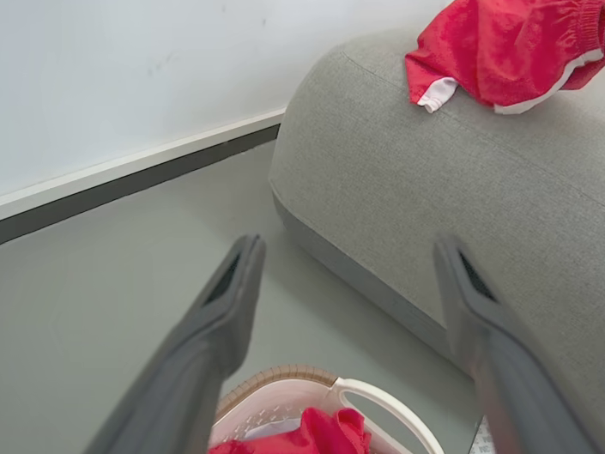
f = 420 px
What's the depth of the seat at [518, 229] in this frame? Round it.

Approximately 40 cm.

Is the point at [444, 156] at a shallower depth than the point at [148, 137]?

Yes

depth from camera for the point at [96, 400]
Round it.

I'd estimate 46 cm.

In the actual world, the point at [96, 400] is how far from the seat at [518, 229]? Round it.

It's about 47 cm.

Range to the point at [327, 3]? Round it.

Maybe 78 cm.

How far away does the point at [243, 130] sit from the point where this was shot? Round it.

It's roughly 81 cm from the lens.

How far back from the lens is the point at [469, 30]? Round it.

Somewhere near 42 cm.

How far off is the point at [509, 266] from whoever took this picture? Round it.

It's roughly 42 cm from the lens.

